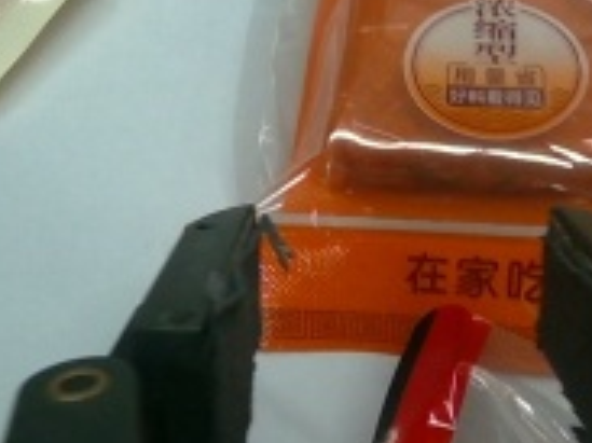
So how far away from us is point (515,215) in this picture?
Approx. 0.136 metres

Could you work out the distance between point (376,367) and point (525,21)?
Approx. 0.079 metres

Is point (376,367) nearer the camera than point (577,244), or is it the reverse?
Point (577,244)

